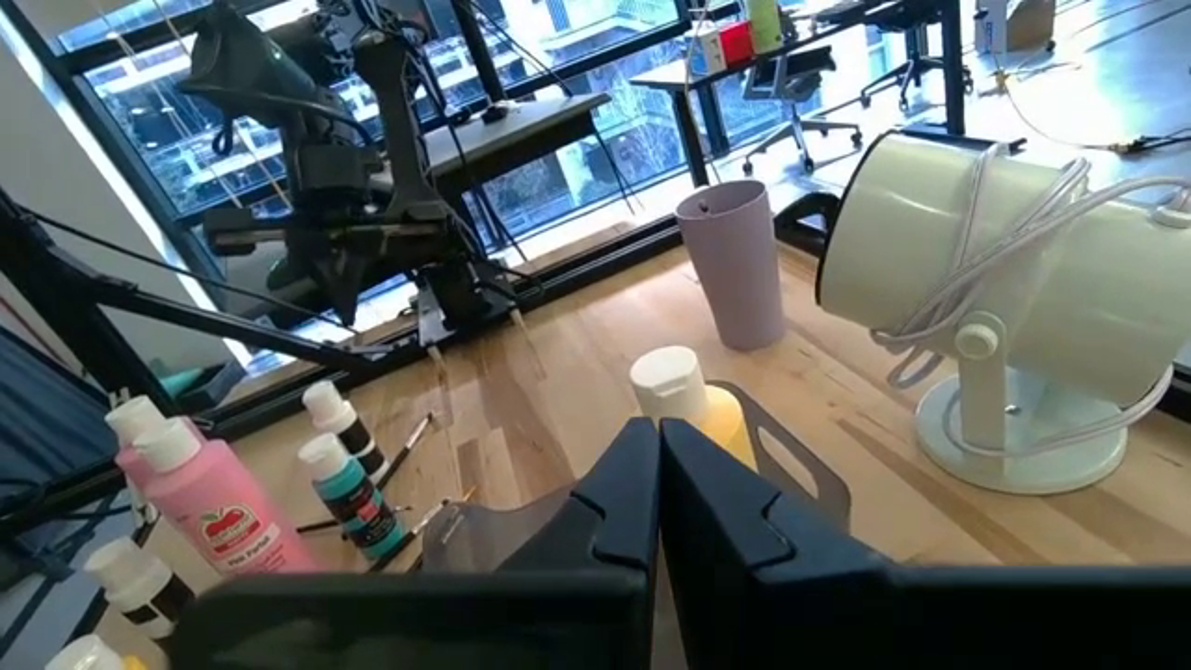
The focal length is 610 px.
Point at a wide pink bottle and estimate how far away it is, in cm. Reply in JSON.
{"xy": [213, 501], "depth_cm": 36.3}
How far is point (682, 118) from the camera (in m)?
2.561
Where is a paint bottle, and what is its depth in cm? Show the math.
Pixel: (348, 494)
Opposite edges: (313, 441), (388, 550)
Size in the image = √((388 − 313)² + (550 − 441)²) = 132 px
Physical size ≈ 10.0 cm
Distance = focal length × physical size / size in the image = 610 × 10.0 / 132 = 46.2 cm
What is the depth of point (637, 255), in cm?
77.6
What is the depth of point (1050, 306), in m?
0.268
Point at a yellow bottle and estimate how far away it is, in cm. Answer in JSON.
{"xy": [676, 397], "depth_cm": 22.5}
